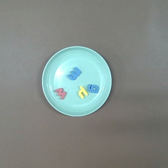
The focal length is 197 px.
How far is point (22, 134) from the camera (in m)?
0.618
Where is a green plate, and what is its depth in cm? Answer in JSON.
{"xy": [55, 103], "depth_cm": 58.4}
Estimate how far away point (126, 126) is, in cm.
60.9
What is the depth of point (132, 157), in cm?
62.7
